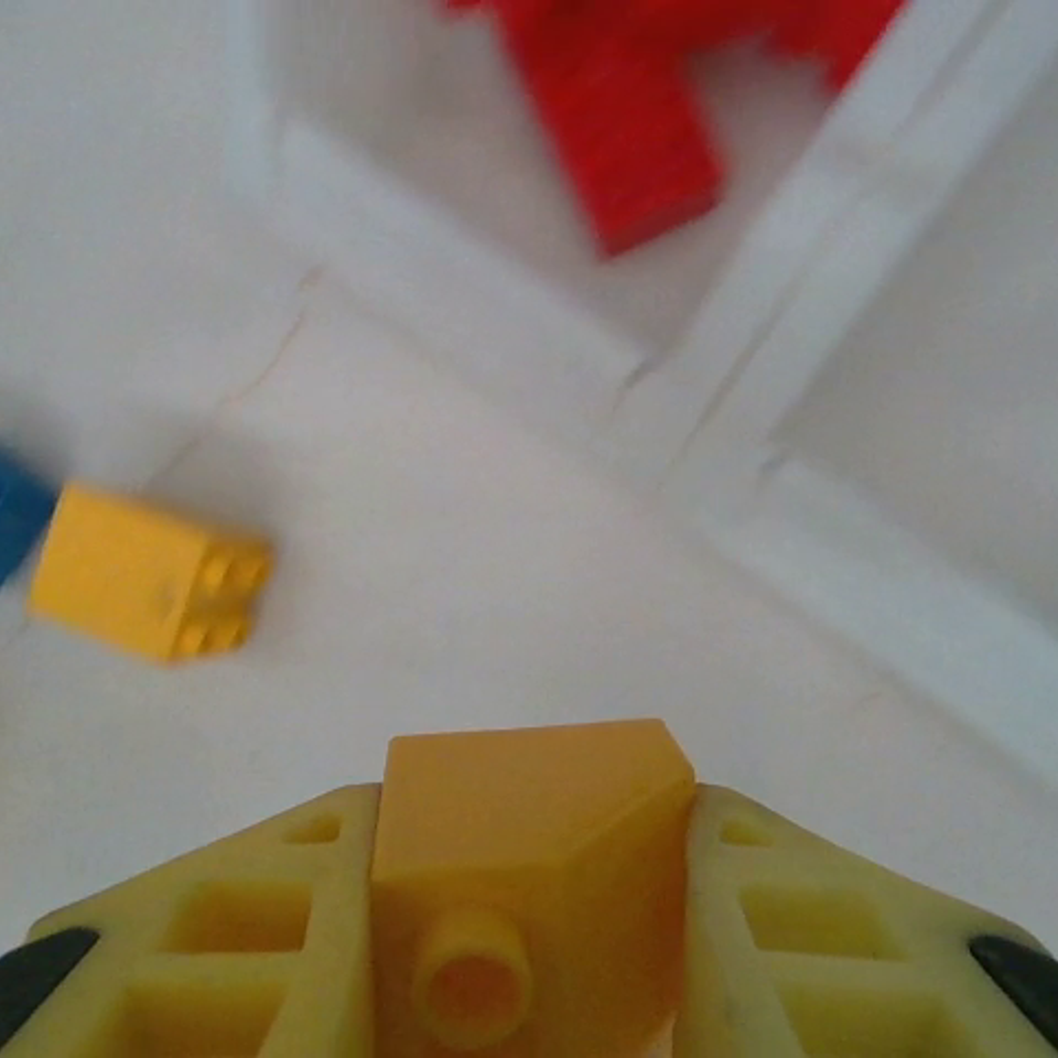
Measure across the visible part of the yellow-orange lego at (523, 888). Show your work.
True size ≈ 2.6 cm
Endpoints: (371, 888), (684, 888)
Apparent size = 684 - 371 = 313 px
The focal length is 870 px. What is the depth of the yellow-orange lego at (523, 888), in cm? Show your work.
Depth = focal length * true size / apparent size = 870 * 2.6 / 313 = 7.2 cm
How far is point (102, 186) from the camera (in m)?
0.23
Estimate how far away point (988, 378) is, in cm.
19.4
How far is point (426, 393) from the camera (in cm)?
21.6
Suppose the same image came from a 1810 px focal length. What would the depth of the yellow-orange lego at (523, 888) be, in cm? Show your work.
Depth = focal length * true size / apparent size = 1810 * 2.6 / 313 = 15.0 cm
